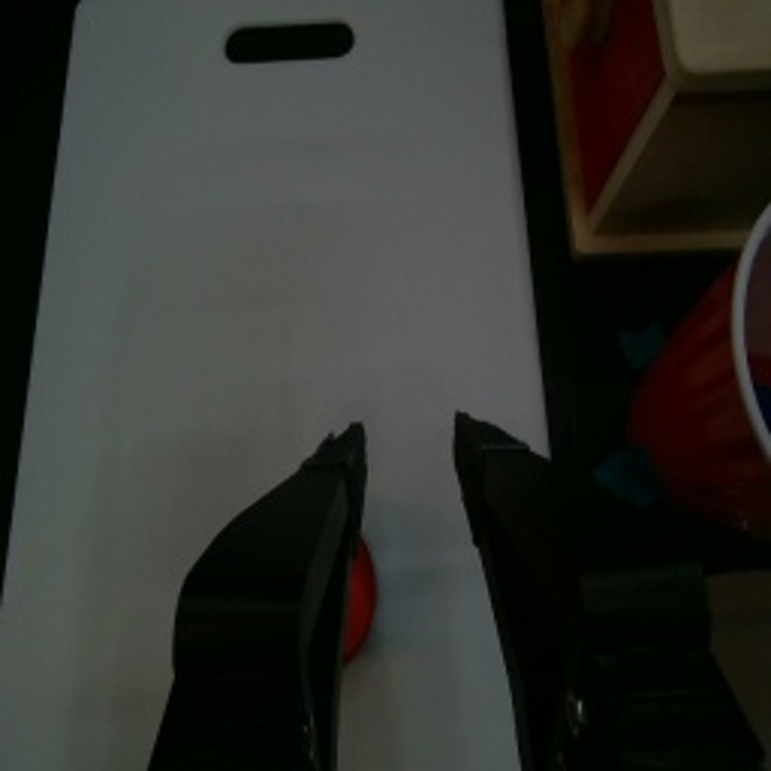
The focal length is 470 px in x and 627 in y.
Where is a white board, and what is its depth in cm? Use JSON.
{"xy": [272, 272], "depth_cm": 23.7}
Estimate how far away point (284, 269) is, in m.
0.237
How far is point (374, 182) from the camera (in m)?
0.246
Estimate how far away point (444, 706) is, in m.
0.200
